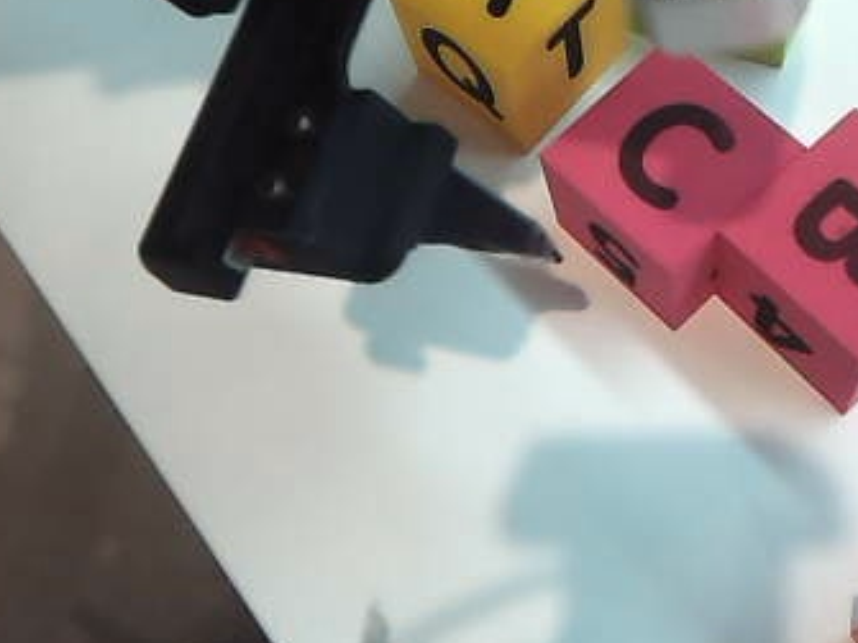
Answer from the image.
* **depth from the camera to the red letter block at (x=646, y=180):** 31.0 cm.
